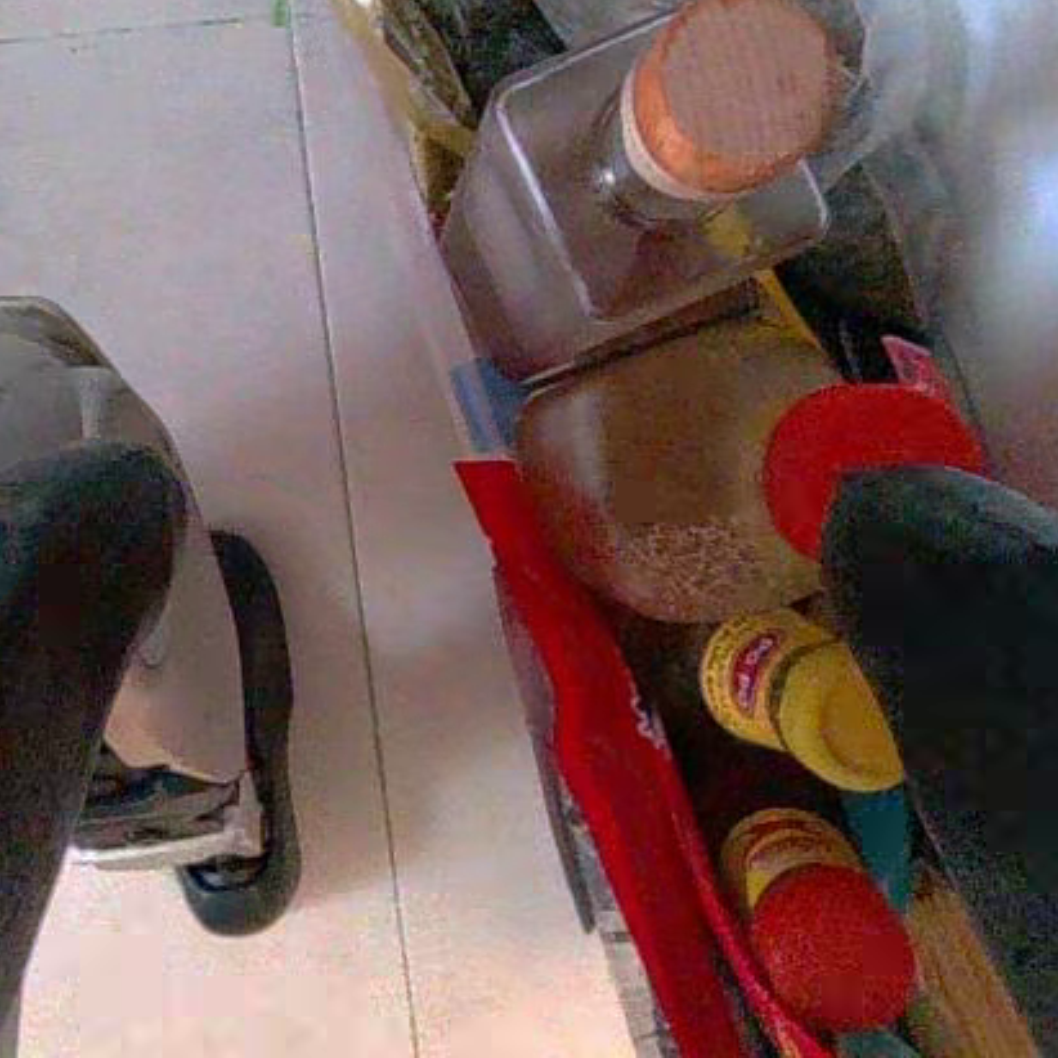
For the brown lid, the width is 29mm.
